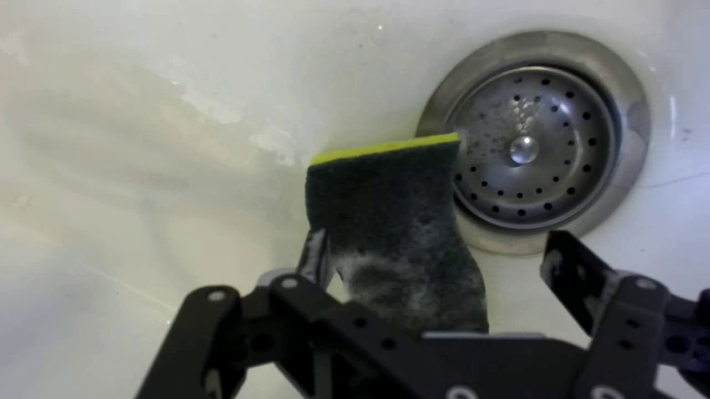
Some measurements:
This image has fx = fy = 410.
Q: Report the depth value at the spot at (662, 192).
A: 20.0 centimeters from the camera.
Q: What's the spatial distance between the spot at (662, 192) and the spot at (107, 86)?
A: Best guess: 27.8 centimeters.
Q: what is distance between the spot at (211, 21) and the spot at (200, 157)
A: 6.6 centimeters
Q: Is the spot at (118, 371) less than 40 centimeters from the camera? (yes/no)
A: yes
Q: Camera-to-spot at (107, 86) range?
A: It's 20.2 centimeters away.
